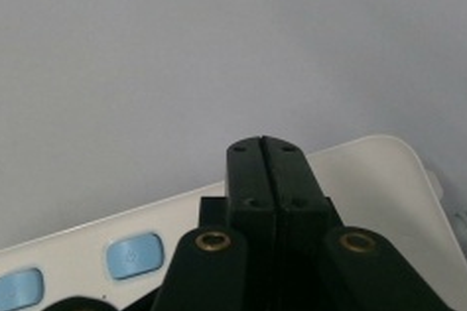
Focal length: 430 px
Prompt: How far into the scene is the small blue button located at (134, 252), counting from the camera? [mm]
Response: ~136 millimeters

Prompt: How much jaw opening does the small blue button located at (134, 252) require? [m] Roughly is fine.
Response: ~0.01 meters

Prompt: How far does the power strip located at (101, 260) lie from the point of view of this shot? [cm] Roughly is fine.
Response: ~14 centimeters

